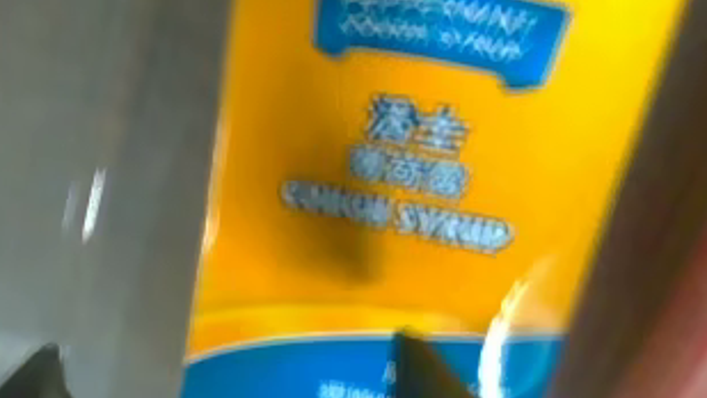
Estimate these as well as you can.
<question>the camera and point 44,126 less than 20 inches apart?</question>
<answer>Yes.</answer>
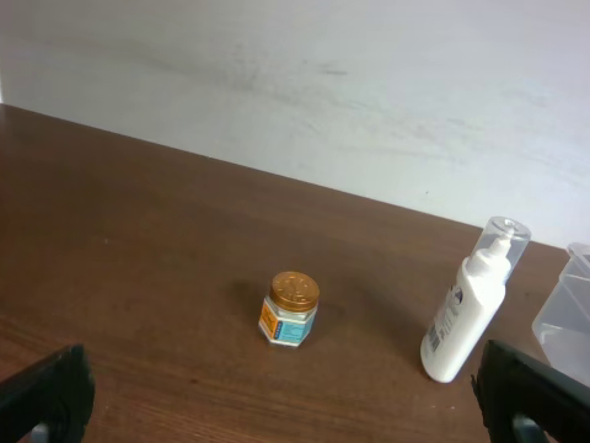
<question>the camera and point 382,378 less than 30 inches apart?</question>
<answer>Yes.</answer>
